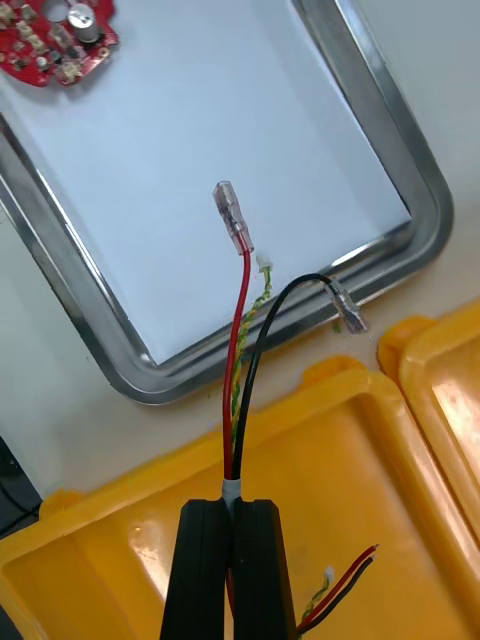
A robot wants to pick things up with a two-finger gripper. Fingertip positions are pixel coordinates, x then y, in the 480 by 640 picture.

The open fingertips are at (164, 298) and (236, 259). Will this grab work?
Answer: No

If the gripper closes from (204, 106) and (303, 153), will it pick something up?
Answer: No

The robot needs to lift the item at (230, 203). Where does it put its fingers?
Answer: [[205, 230], [261, 206]]

